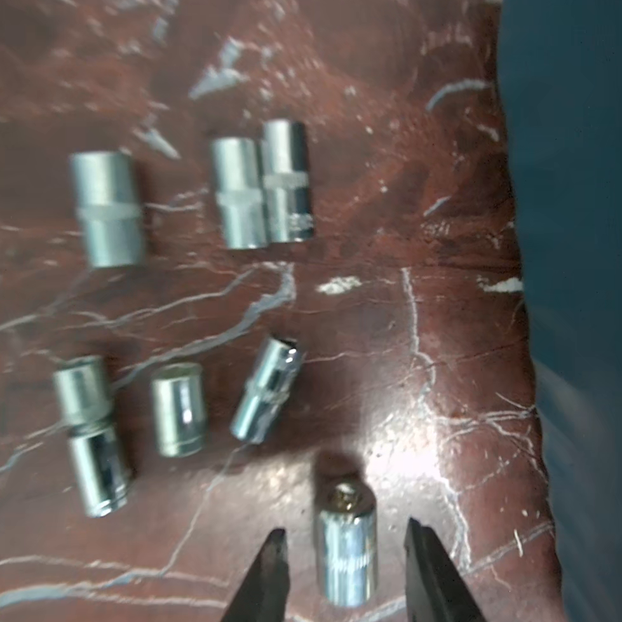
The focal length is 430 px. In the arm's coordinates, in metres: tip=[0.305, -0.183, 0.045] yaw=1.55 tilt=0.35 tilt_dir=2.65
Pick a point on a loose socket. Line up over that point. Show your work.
Loose socket: pixel (344, 563)
Going straight down, the gripper lands at: (333, 469)
Error right in the image ≈ 0.001 m
Error up in the image ≈ -0.021 m
Image right, in the arm's axes = (cos(yaw), sin(yaw)) = (cos(1.55), sin(1.55)) = (0.021, 1.000)
Image up, in the arm's axes = (-sin(yaw), cos(yaw)) = (-1.000, 0.021)
Move = error right × image right + error up × image up = 0.001 × (0.021, 1.000) + (-0.021) × (-1.000, 0.021) = (0.021, 0.001) m
New position = tip + move = (0.305, -0.183) + (0.021, 0.001) = (0.326, -0.182) m
Length of the move = √(0.021² + 0.001²) = 0.021 m
Lined up before the move (within 0.02 m)? 0.021 ≥ 0.02, so no
